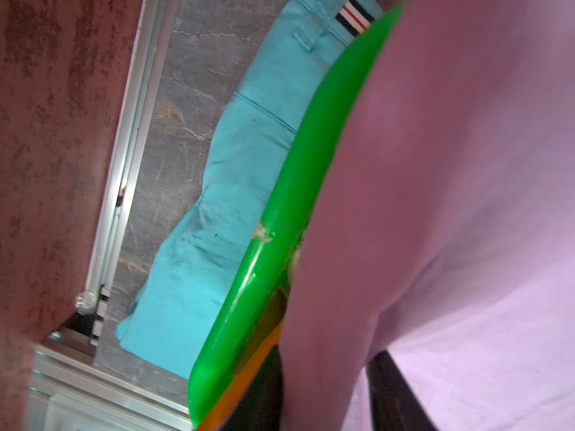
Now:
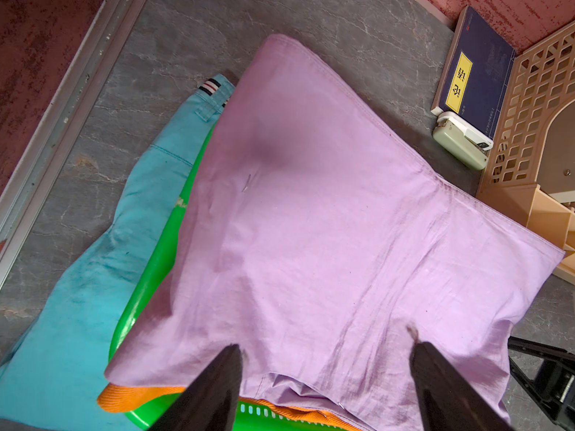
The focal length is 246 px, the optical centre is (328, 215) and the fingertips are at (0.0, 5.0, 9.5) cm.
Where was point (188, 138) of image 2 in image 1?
[282, 81]
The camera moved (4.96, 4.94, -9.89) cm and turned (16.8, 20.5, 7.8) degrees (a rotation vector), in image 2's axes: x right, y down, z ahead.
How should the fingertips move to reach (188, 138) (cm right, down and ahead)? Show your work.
In image 1: (282, 81)
Lens distortion: small
Corrected for the turn = (282, 81) rotated by (-16.8, -20.5, -7.8) degrees = (176, 165)
Parallax in y = 165 - 138 = 27 px
Pixels from centre = 165 - 215 = -50 px
Depth = (focal length * move down - pixels from centre * move ahead) / parallax = (246 * 4.94 - (-50) * (-9.89)) / 27 = (1215.24 - 494.5) / 27 = 720.74 / 27 = 26.7 cm
Right of the camera ≈ -15.3 cm
Down from the camera ≈ -7.9 cm
Offset = (right, down, depth) - fingertips = (-15.3, -7.9, 26.7) - (0.0, 5.0, 9.5) = (-15.3, -12.9, 17.2) cm
Between the fingers? no
